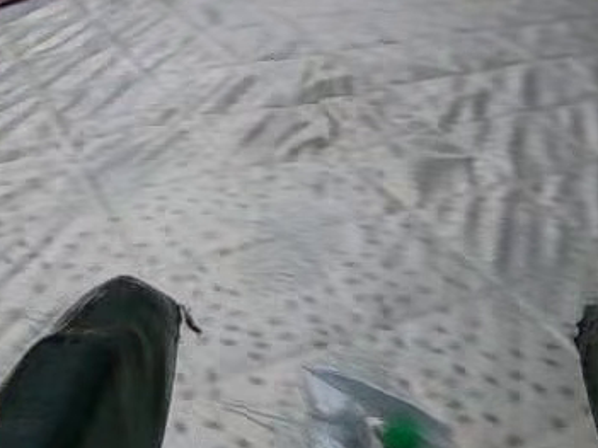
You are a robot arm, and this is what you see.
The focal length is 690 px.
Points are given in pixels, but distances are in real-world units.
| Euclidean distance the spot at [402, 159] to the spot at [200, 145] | 0.157 m |
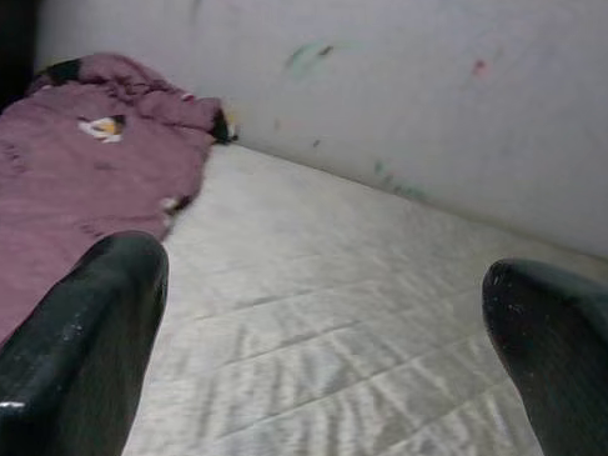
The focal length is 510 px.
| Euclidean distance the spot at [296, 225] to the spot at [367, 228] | 0.181 m |
